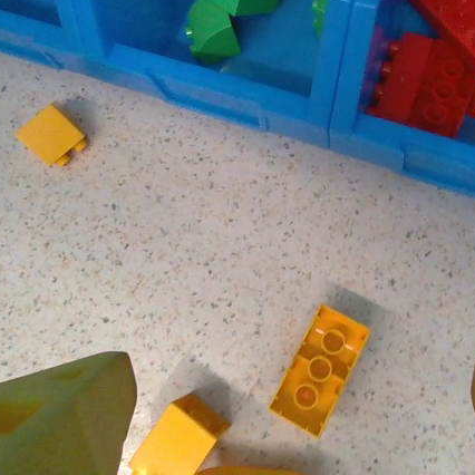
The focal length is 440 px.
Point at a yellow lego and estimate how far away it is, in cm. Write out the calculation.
Pixel: (308, 396)
Opposite edges: (294, 423), (347, 317)
Size in the image = √((347 - 294)² + (423 - 317)²) = 119 px
Physical size ≈ 6.2 cm
Distance from the camera = focal length · physical size / size in the image = 440 · 6.2 / 119 = 22.9 cm
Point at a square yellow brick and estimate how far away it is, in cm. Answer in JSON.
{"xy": [181, 440], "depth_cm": 22.4}
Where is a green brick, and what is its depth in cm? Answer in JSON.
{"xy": [211, 31], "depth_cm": 28.8}
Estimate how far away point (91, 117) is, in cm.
31.3
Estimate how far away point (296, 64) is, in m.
0.302
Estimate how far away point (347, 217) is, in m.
0.277
